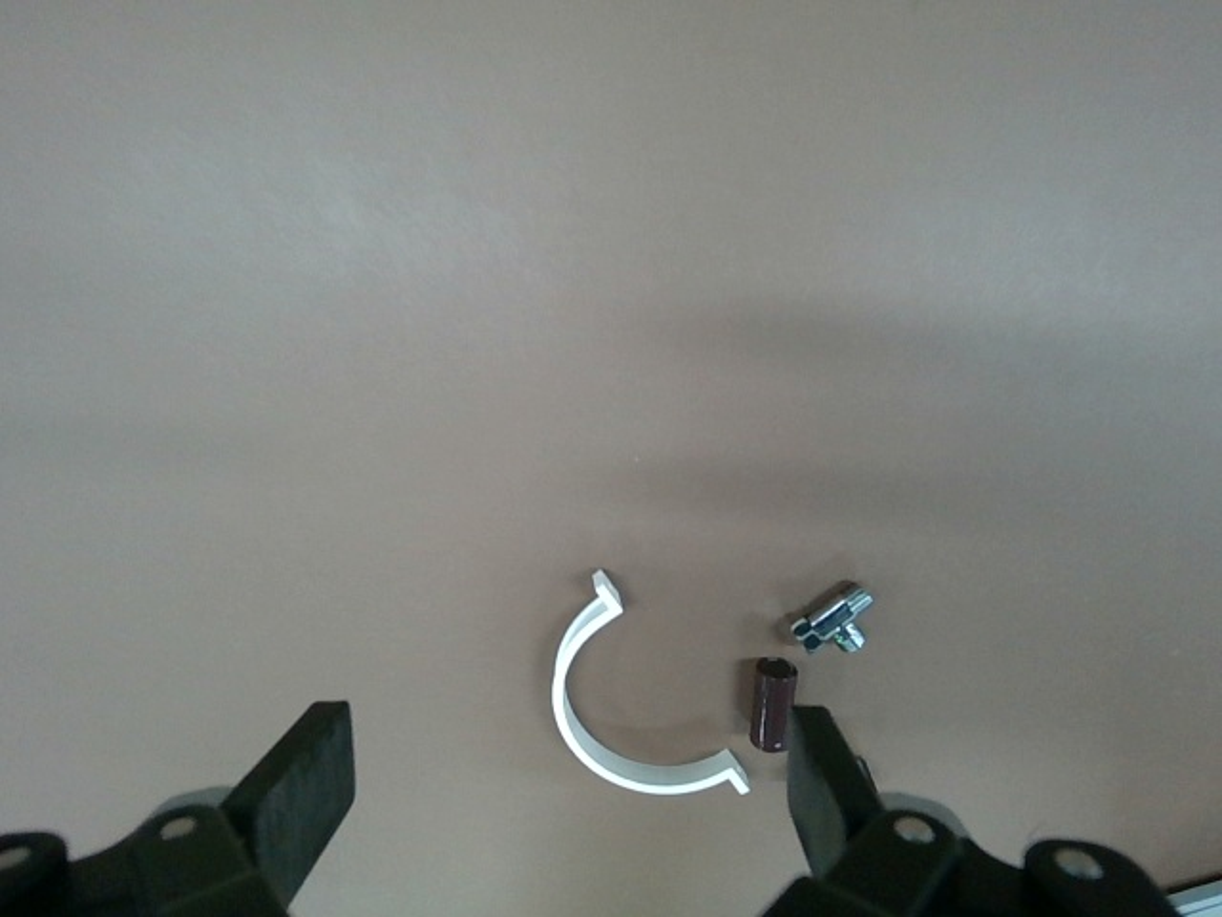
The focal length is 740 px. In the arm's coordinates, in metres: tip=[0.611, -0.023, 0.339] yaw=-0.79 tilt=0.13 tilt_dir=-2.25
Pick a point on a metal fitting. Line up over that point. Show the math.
Metal fitting: pixel (825, 621)
Going straight down, the gripper lands at: (593, 452)
Gap right in the image ≈ 0.158 m
Gap up in the image ≈ -0.122 m
Image right, in the arm's axes = (cos(yaw), sin(yaw)) = (cos(-0.79), sin(-0.79)) = (0.704, -0.710)
Image up, in the arm's axes = (-sin(yaw), cos(yaw)) = (0.710, 0.704)
Move = gap right · image right + gap up · image up = 0.158 · (0.704, -0.710) + (-0.122) · (0.710, 0.704) = (0.025, -0.198) m
Goal = tip + move = (0.611, -0.023) + (0.025, -0.198) = (0.636, -0.221) m
Length of the move = √(0.025² + (-0.198)²) = 0.200 m
Lined up already (within 0.02 m)? 0.200 ≥ 0.02, so no
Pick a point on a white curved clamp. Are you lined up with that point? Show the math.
White curved clamp: pixel (718, 768)
Going straight down, the gripper lands at: (593, 452)
Gap right in the image ≈ 0.087 m
Gap up in the image ≈ -0.239 m
Image right, in the arm's axes = (cos(yaw), sin(yaw)) = (cos(-0.79), sin(-0.79)) = (0.704, -0.710)
Image up, in the arm's axes = (-sin(yaw), cos(yaw)) = (0.710, 0.704)
Move = gap right · image right + gap up · image up = 0.087 · (0.704, -0.710) + (-0.239) · (0.710, 0.704) = (-0.108, -0.230) m
Goal = tip + move = (0.611, -0.023) + (-0.108, -0.230) = (0.503, -0.253) m
Length of the move = √((-0.108)² + (-0.230)²) = 0.254 m
Lined up (within 0.02 m)? 0.254 ≥ 0.02, so no
